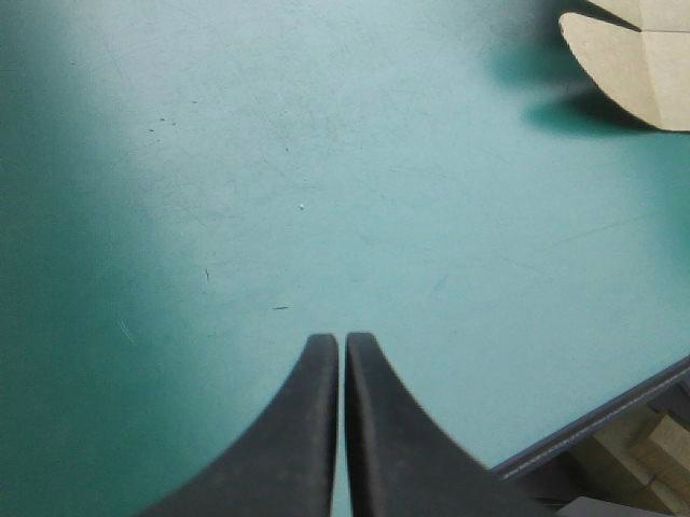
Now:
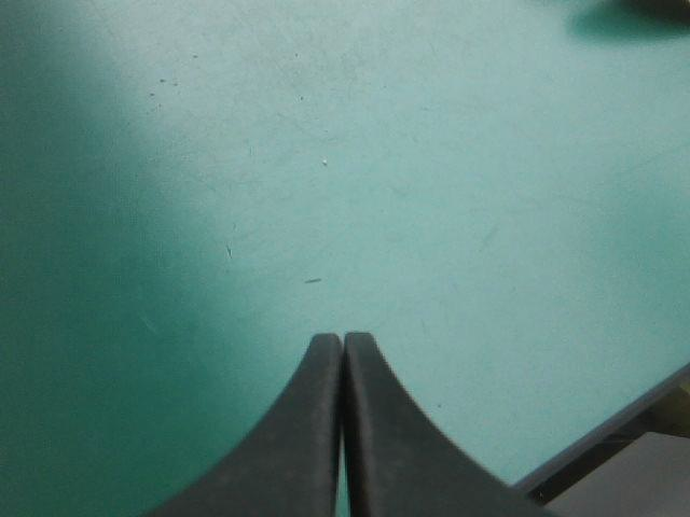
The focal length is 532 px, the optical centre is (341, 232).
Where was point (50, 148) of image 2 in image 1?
[50, 166]
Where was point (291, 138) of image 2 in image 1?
[274, 182]
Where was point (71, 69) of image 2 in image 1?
[79, 99]
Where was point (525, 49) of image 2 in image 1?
[483, 131]
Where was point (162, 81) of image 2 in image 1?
[162, 120]
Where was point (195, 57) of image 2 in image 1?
[195, 103]
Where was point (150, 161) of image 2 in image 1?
[143, 187]
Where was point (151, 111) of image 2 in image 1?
[149, 144]
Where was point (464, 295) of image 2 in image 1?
[413, 334]
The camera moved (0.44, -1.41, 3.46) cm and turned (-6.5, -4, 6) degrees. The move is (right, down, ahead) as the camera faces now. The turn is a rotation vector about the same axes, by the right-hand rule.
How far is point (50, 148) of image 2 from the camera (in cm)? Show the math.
In image 1: (50, 166)
Lens distortion: small
Without the rotation = (50, 166) rotated by (6.5, 4, -6) degrees = (84, 136)
Parallax in x = 84 − 50 = 34 px
Pixels from centre = 84 − 341 = -257 px
Depth = (focal length × move right − pixels from centre × move ahead) / parallax = (532 × 0.44 − (-257) × 3.46) / 34 = (234.08 − (-889.22)) / 34 = 1123.3 / 34 = 33.0 cm
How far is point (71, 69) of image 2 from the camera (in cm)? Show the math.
In image 1: (79, 99)
Lens distortion: small
Without the rotation = (79, 99) rotated by (6.5, 4, -6) degrees = (101, 65)
Parallax in x = 101 − 71 = 30 px
Pixels from centre = 101 − 341 = -240 px
Depth = (focal length × move right − pixels from centre × move ahead) / parallax = (532 × 0.44 − (-240) × 3.46) / 30 = (234.08 − (-830.4)) / 30 = 1064.48 / 30 = 35.5 cm
